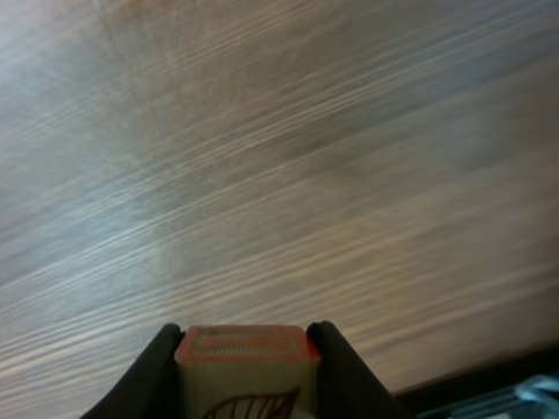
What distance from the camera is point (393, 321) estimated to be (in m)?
0.264

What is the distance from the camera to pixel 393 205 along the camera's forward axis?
0.198 m

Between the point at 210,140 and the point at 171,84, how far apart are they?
2.7 centimetres

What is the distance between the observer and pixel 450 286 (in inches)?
9.90

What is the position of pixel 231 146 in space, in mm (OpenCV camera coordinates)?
(-21, -27, 159)

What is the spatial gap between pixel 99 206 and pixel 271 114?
8.7 centimetres

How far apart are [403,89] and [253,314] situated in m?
0.151

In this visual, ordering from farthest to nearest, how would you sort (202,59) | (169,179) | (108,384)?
1. (108,384)
2. (169,179)
3. (202,59)

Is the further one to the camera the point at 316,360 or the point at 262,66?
the point at 262,66

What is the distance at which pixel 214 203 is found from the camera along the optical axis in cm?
17.5

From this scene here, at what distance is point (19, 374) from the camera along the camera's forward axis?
22.5 centimetres

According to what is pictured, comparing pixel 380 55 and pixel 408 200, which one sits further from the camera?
pixel 408 200

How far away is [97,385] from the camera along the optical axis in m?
0.248

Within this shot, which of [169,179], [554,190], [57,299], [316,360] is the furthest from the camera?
[554,190]

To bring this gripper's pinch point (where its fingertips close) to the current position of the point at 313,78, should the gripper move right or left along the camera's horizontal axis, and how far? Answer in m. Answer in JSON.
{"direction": "right", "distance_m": 0.022}

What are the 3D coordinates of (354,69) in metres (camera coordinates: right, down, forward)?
(0.029, -0.055, 0.150)

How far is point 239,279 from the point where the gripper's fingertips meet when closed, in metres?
0.116

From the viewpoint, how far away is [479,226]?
220mm

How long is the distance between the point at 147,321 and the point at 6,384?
0.110m

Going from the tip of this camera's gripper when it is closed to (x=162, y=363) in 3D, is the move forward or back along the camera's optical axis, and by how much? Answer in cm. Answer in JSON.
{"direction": "back", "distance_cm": 2.4}

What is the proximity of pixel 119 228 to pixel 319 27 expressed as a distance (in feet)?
0.402

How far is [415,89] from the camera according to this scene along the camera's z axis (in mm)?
161

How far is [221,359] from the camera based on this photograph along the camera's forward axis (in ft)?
0.244

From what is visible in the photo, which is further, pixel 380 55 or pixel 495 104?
pixel 495 104

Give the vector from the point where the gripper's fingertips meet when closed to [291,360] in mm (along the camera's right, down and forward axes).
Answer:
(11, -4, -20)

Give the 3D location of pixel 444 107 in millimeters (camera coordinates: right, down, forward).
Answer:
(71, -44, 169)

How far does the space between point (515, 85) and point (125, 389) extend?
18.6 centimetres
